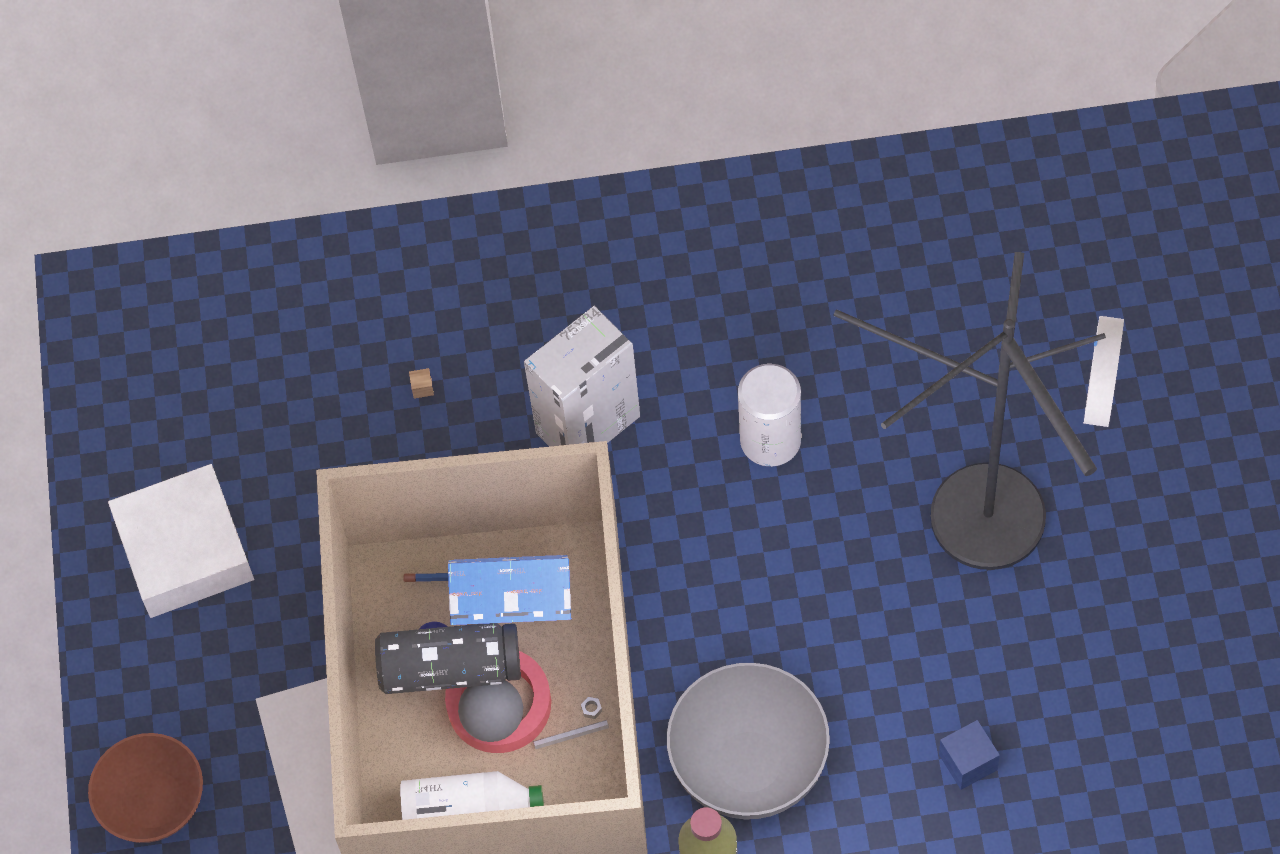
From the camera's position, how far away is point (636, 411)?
11.988 ft

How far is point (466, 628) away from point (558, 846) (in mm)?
240

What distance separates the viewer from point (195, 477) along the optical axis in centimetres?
360.9

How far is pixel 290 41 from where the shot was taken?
502.1 cm

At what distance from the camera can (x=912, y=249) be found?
12.296ft

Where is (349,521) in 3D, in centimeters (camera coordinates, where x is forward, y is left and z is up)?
(356.2, 30.6, -10.0)

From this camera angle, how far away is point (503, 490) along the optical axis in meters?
3.53

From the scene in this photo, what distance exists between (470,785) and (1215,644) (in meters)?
0.79

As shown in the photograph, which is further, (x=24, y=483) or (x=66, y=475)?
(x=24, y=483)

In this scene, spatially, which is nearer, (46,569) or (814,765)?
(814,765)

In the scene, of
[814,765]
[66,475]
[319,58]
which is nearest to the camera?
[814,765]

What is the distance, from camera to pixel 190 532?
3581 mm

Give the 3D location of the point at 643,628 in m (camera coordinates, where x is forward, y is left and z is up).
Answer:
(3.562, -0.004, -0.213)

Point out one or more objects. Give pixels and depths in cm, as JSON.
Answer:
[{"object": "box", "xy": [180, 541], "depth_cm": 357.7}, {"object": "nut", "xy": [595, 712], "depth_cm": 350.8}]

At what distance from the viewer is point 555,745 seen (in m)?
3.50

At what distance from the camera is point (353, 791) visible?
3.40m

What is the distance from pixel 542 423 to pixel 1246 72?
1.26 m

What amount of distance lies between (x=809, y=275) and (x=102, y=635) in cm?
86.6
